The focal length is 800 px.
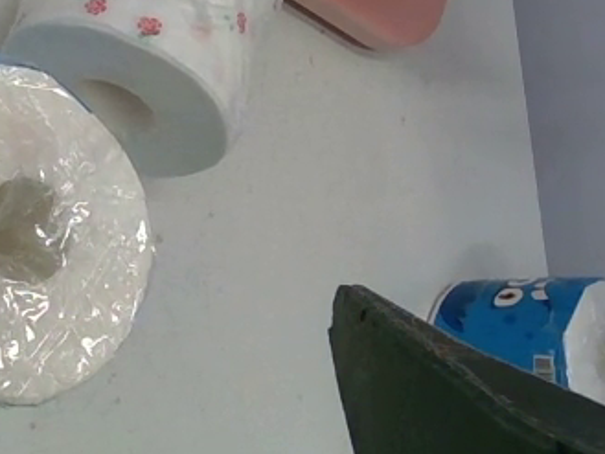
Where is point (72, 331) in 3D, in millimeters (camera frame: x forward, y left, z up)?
(253, 75, -35)

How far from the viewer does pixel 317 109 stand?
1.811 feet

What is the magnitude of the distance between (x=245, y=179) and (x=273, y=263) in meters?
0.055

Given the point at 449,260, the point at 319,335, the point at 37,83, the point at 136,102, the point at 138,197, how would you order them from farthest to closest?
the point at 449,260, the point at 319,335, the point at 136,102, the point at 138,197, the point at 37,83

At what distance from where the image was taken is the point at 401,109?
2.086ft

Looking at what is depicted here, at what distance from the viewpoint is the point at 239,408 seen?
0.462 meters

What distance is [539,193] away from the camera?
2.802 feet

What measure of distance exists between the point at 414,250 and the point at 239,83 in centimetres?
31.8

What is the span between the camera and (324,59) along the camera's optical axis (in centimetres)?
56.6

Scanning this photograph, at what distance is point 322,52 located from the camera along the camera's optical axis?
0.564m

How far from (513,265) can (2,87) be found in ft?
1.922

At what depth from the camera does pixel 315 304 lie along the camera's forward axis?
0.528m

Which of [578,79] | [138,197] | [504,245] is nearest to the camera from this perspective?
[138,197]

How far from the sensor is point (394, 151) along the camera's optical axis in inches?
24.51

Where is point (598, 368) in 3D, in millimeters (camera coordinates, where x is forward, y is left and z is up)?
(587, -191, -94)

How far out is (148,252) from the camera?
28.5 centimetres

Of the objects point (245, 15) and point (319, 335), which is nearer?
point (245, 15)

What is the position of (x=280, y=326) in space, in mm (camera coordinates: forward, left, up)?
(497, 15, -60)

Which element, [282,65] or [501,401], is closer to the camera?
[501,401]

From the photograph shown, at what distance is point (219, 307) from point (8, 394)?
230 mm

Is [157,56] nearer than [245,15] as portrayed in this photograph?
Yes

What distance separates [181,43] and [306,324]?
0.254 m

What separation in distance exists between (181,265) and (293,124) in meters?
0.142
